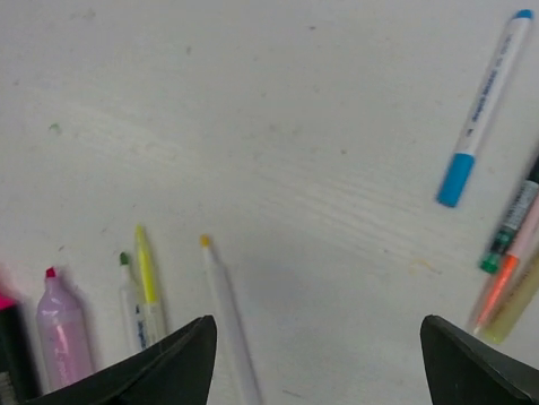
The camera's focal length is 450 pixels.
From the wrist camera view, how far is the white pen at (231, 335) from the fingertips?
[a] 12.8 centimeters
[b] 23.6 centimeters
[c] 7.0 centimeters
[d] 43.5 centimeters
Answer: a
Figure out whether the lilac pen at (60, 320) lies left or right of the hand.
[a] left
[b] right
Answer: a
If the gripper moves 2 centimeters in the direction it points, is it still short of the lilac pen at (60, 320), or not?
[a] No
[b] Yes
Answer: b
